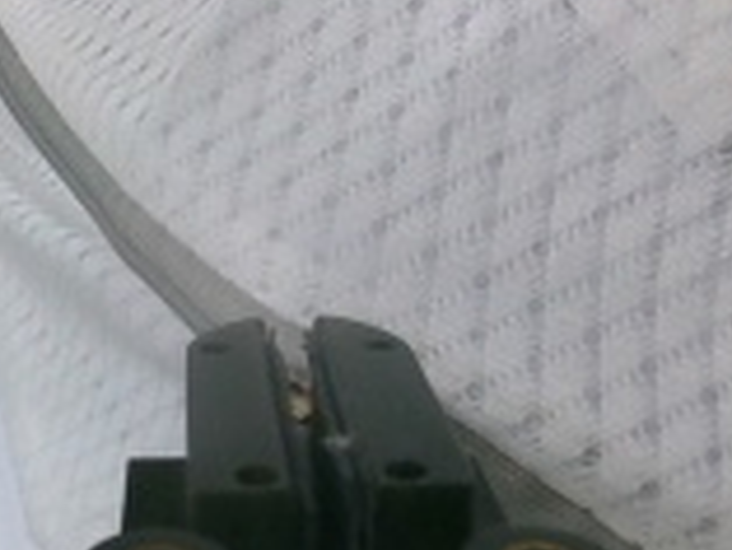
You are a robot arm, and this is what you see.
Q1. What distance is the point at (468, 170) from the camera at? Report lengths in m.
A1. about 0.168 m

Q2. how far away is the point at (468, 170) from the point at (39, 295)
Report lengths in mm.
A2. about 99 mm

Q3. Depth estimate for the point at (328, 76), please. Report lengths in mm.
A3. about 183 mm

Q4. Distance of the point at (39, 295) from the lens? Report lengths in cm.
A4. about 21.2 cm

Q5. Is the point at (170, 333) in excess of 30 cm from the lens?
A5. no

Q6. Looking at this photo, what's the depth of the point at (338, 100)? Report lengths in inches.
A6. about 7.1 in

